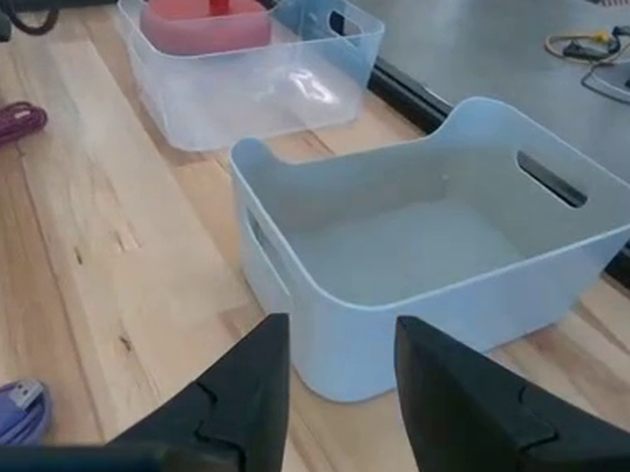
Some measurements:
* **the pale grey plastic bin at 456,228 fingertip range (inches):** 11.3
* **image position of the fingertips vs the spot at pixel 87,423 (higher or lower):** higher
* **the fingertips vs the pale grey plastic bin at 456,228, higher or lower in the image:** lower
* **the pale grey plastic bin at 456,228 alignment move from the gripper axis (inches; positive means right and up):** 4.1, -2.6
